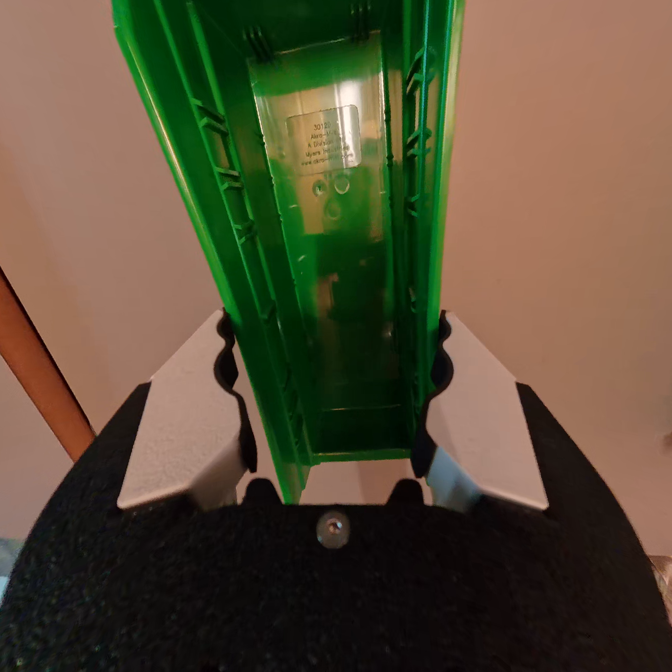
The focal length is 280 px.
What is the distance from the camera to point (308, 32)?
5.57 inches

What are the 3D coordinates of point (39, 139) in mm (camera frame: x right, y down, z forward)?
(-197, -130, 187)

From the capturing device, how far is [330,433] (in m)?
0.23

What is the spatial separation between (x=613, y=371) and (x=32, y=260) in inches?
19.18

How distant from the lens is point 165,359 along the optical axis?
0.26m

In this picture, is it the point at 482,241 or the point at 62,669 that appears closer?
the point at 62,669

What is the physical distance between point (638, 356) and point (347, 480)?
0.29m

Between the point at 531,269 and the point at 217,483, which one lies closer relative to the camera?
the point at 217,483

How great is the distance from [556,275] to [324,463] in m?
0.28

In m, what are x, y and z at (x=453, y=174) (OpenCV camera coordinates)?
(0.076, -0.105, 0.182)

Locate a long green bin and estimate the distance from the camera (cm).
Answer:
(327, 254), 19.0 cm

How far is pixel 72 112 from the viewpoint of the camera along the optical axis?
0.587 feet

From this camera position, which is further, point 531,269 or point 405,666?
point 531,269

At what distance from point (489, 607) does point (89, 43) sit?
0.29 m

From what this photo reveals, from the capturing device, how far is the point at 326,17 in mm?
134

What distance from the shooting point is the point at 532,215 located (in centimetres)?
19.0

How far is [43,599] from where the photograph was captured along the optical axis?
4.5 cm

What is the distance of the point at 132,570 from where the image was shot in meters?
0.05
